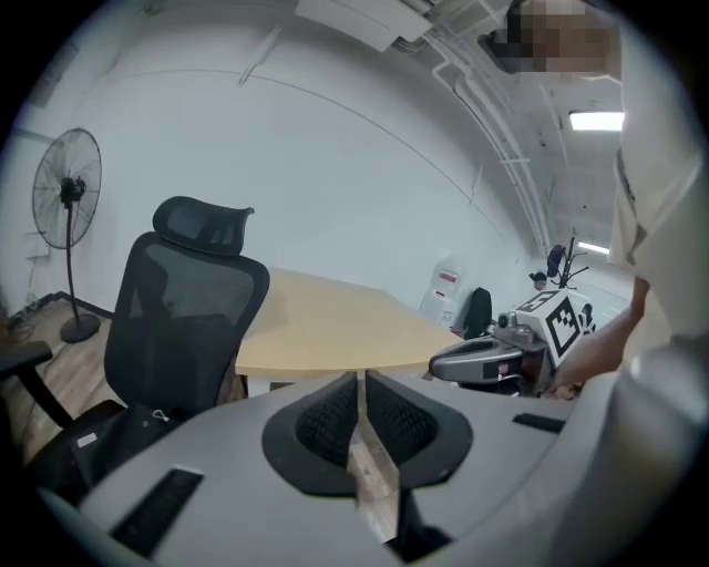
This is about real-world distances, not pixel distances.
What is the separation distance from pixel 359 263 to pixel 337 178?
2.292 feet

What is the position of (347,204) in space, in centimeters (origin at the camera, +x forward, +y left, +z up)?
(122.1, 8.1, 63.8)

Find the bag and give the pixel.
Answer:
(105, 444)

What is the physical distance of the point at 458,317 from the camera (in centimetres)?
222.6

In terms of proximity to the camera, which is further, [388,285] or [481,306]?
[481,306]

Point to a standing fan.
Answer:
[67, 194]

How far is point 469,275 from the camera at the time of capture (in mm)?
2107

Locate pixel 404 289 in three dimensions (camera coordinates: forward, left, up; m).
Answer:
(1.716, -0.496, -0.039)

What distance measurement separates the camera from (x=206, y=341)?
0.984ft

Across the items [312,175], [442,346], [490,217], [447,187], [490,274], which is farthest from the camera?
[490,274]

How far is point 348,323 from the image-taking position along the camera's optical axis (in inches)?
25.23

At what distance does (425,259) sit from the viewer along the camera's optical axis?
5.620ft

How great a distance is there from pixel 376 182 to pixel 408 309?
1.060 metres

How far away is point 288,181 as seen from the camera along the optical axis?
100.2 cm

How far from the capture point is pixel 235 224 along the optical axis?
14.30 inches

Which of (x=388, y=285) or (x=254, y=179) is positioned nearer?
(x=254, y=179)

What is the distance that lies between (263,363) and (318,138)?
1414 millimetres

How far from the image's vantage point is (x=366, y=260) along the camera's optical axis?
4.706ft

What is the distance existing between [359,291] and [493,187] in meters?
2.668
